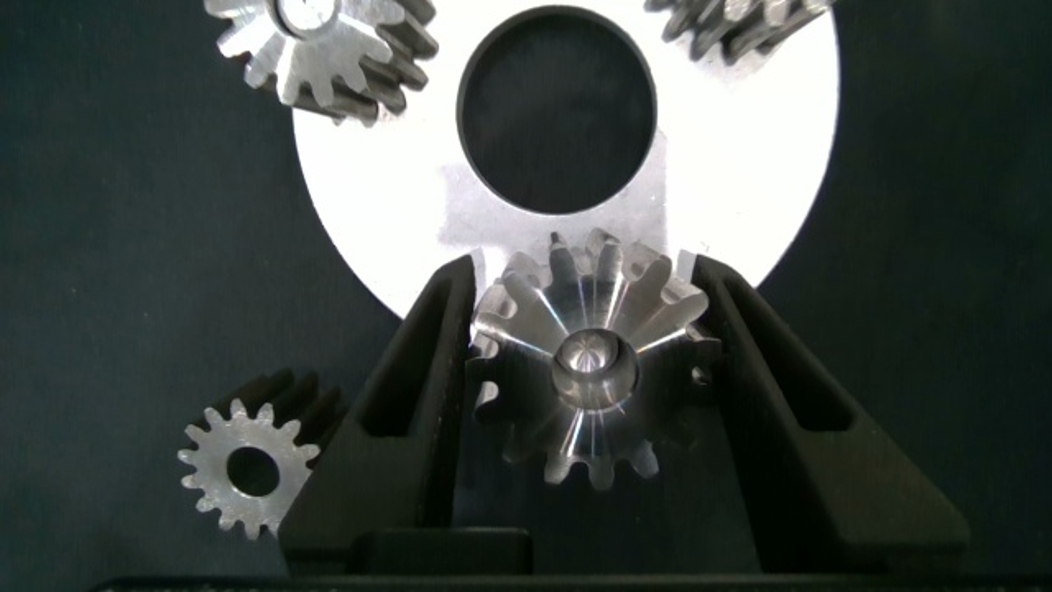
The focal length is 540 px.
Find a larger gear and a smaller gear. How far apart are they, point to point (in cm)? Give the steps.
Larger gear: at (597, 352), depth ≈ 10.2 cm
Smaller gear: at (250, 454), depth ≈ 14.7 cm
Offset in the image plane ≈ 9.6 cm
Depth offset = 14.7 − 10.2 = 4.5 cm
Distance = √(offset in the image plane² + depth offset²) = √(9.6² + 4.5²) = 10.6 cm
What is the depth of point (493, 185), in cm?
14.3
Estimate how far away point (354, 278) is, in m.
0.155
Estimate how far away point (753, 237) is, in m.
0.134
